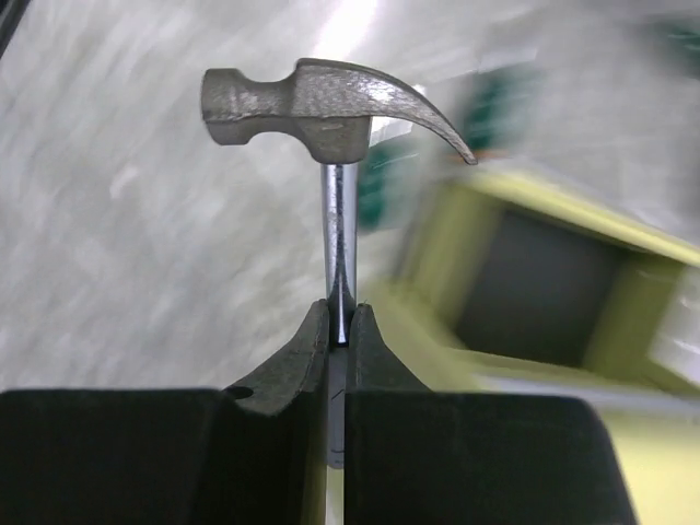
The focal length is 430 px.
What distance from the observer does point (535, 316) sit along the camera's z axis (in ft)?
1.264

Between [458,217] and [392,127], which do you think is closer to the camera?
[458,217]

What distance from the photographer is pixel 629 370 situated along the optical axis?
1.266 ft

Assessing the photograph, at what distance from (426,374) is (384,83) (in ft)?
0.556

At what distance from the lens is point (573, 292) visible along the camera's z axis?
0.397m

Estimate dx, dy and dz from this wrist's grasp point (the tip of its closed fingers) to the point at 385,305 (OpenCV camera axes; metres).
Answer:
(0.024, 0.014, 0.156)

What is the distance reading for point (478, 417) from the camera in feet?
0.107

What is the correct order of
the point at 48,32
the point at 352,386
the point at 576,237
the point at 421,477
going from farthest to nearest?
the point at 576,237 > the point at 48,32 > the point at 352,386 > the point at 421,477

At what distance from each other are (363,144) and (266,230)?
20.5 cm

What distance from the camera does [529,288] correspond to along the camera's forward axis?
37.7 cm

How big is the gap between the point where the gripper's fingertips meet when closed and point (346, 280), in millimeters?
28

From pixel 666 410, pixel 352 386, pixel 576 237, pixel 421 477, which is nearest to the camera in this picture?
pixel 421 477

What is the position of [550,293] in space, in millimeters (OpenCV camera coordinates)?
(174, 30, 387)

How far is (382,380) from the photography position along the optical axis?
8.2 centimetres

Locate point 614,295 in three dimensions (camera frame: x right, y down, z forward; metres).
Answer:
(0.244, 0.034, 0.408)

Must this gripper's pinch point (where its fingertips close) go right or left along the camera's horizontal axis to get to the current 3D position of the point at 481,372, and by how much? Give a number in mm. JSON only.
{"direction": "right", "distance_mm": 83}

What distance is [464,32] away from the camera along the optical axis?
0.976 feet

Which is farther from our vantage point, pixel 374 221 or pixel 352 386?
pixel 374 221

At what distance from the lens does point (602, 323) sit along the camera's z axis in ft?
1.362

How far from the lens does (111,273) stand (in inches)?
10.85

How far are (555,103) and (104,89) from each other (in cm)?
31.7

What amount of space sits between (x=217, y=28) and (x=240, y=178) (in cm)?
8.8

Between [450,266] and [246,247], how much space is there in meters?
0.140

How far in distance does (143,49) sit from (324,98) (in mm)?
201

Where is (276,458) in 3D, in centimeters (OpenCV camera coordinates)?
(-1.0, 2.4, 5.2)

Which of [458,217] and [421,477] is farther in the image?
[458,217]

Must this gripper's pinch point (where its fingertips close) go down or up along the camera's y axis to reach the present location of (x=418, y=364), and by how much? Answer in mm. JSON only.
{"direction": "down", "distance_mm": 40}
